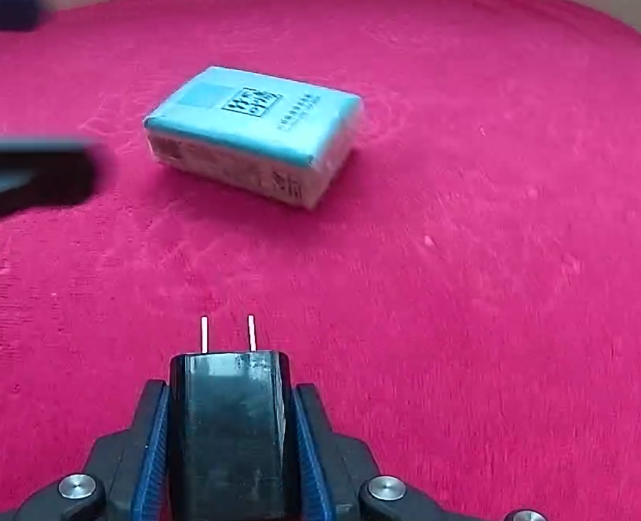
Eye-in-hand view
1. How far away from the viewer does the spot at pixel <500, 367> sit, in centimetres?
I'd say 13.2 cm.
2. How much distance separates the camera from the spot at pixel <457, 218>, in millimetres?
It's 173 mm away.
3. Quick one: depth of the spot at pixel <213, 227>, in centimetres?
About 16.8 cm from the camera.
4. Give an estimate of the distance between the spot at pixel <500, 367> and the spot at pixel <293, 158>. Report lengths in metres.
That's roughly 0.093 m.
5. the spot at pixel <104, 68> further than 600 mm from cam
no
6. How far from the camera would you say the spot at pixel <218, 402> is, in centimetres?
About 10.4 cm from the camera.
